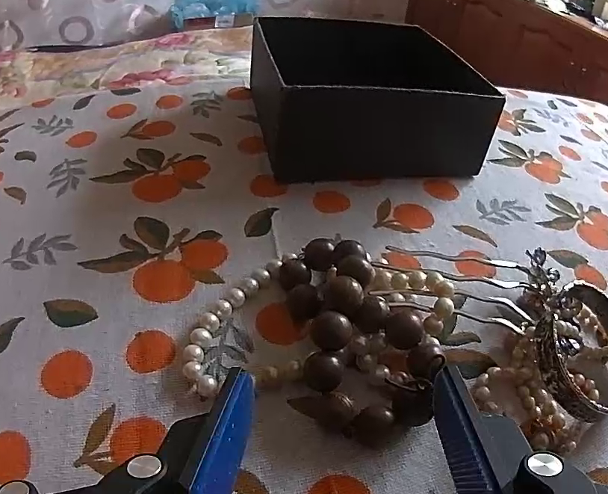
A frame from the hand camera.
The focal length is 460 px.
Operator: how far away is pixel 175,153 from the camera in this shot
Reply in plain English.
Robot: Pixel 175,153 sits 0.261 m from the camera.
Operator: How much larger is the depth of pixel 193,69 than that of pixel 36,412? Reply in plain English.
Robot: Measured from the camera, pixel 193,69 sits behind pixel 36,412 by 0.977 m.
Operator: How far is pixel 376,332 from where the picture was taken? Reply in plain English.
Robot: The photo places pixel 376,332 at a depth of 0.159 m.
